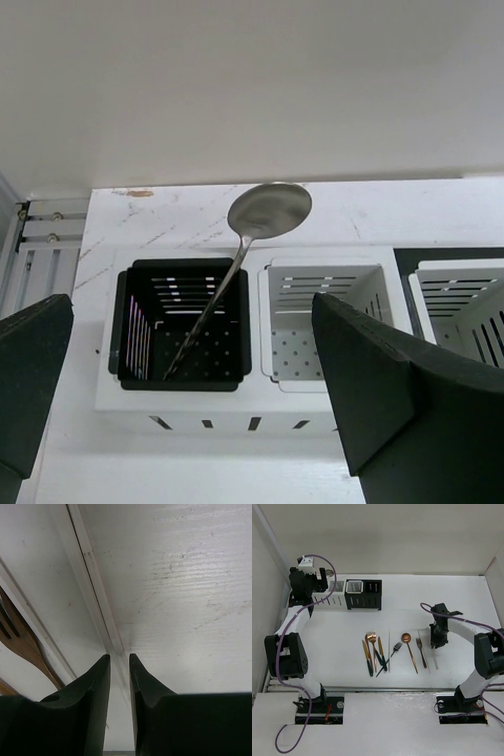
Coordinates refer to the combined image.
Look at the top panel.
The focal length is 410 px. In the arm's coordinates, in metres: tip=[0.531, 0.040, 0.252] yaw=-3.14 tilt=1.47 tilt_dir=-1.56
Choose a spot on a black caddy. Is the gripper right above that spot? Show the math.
Black caddy: pixel (128, 336)
Going straight down, the gripper lands at: (204, 383)
Gap right in the image ~ -0.050 m
Gap up in the image ~ 0.035 m
Image right, in the arm's axes = (cos(yaw), sin(yaw)) = (cos(-3.14), sin(-3.14)) = (-1.000, -0.002)
Image up, in the arm's axes = (-sin(yaw), cos(yaw)) = (0.002, -1.000)
Move = gap right * image right + gap up * image up = -0.050 * (-1.000, -0.002) + 0.035 * (0.002, -1.000) = (0.050, -0.035) m
Goal = tip + move = (0.531, 0.040) + (0.050, -0.035) = (0.581, 0.005) m
Distance to move = sqrt(0.050**2 + (-0.035)**2) = 0.061 m
Lined up (within 0.02 m)? 0.061 >= 0.02, so no
